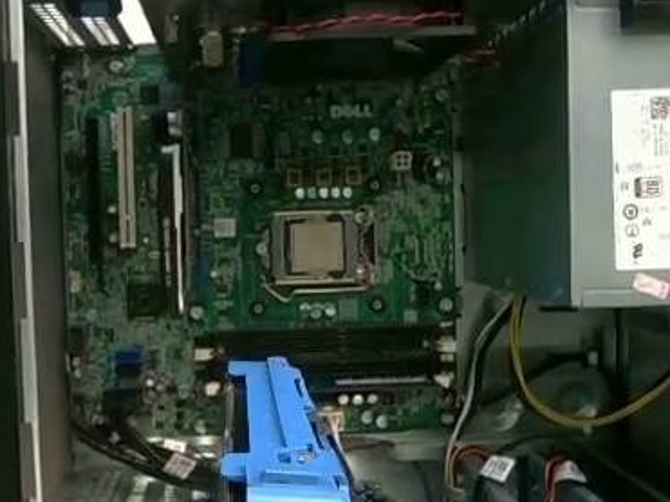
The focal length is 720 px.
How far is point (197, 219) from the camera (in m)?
0.44
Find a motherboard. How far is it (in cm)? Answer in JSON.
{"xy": [259, 219], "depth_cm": 44.7}
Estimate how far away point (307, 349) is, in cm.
44.5
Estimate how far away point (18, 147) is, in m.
0.30
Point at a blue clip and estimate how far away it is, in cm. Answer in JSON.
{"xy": [291, 472], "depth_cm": 14.1}
